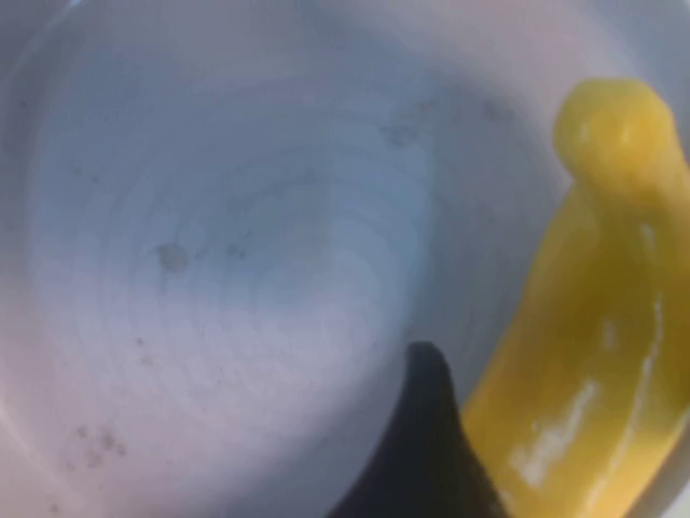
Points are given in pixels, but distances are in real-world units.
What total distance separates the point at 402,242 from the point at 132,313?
69 millimetres

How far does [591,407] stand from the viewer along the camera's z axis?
130 mm

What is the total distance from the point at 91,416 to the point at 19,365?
22 millimetres

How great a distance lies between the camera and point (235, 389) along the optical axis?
169 millimetres

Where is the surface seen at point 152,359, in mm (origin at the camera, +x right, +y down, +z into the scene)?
(-48, 22, 166)

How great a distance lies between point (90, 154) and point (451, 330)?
9.7 centimetres

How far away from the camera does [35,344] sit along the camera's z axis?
0.537 feet

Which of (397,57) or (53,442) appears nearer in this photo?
(397,57)

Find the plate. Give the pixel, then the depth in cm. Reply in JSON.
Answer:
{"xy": [217, 248], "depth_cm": 15.9}

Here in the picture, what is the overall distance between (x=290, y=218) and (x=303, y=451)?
0.208ft

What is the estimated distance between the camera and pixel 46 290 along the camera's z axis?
0.525ft

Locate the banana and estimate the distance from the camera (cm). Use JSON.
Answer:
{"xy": [588, 345], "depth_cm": 13.2}

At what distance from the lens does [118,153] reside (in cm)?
15.2

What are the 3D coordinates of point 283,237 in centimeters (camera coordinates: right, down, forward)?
(-1.5, -0.9, 15.8)

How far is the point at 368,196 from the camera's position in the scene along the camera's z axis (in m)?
0.156

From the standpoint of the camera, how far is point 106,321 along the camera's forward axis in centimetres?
16.3

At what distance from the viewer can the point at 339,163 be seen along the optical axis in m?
0.154

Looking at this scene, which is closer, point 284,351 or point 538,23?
point 538,23
